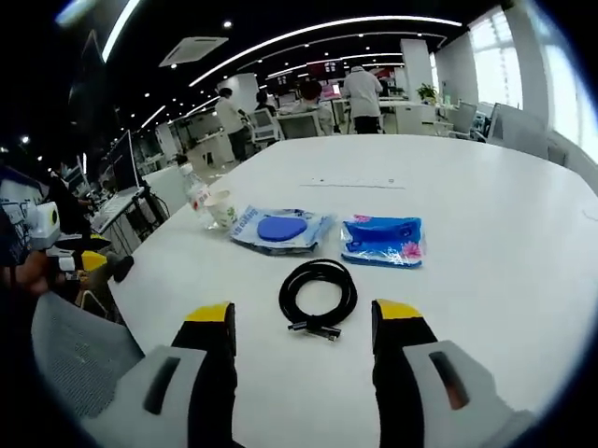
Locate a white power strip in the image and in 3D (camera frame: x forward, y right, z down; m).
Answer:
(355,183), at (0.506, 0.142, -0.100)

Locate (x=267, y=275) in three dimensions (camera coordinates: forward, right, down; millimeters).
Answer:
(312, -56, 90)

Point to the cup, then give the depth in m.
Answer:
(221, 210), 0.415 m

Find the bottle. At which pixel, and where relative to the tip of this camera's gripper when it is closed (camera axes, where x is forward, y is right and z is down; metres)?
(197,194), offset (0.295, -0.259, -0.119)

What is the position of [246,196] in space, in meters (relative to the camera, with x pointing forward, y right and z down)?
(0.592, -0.172, -0.076)

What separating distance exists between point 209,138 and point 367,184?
17.624 ft

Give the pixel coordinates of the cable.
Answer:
(319, 293)

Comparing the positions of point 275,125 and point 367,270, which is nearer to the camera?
point 367,270

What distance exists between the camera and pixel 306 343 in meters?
0.207

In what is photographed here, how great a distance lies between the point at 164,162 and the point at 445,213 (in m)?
6.743

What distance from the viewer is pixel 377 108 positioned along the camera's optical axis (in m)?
2.213

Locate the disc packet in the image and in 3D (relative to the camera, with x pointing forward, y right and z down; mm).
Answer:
(280, 228), at (392, -42, 14)

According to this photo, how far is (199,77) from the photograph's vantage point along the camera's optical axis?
4.028 meters

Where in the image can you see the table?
(486, 233)

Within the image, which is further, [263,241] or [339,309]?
[263,241]

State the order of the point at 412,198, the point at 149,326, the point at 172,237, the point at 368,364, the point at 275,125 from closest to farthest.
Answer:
1. the point at 368,364
2. the point at 149,326
3. the point at 412,198
4. the point at 172,237
5. the point at 275,125

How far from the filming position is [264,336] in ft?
0.732

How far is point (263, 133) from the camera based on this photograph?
9.522ft

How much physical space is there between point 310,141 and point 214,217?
2.513 ft

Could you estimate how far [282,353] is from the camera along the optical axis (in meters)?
0.200

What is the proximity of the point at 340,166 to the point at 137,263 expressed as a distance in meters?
0.708

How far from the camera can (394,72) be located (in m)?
3.860

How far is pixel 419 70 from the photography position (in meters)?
3.267
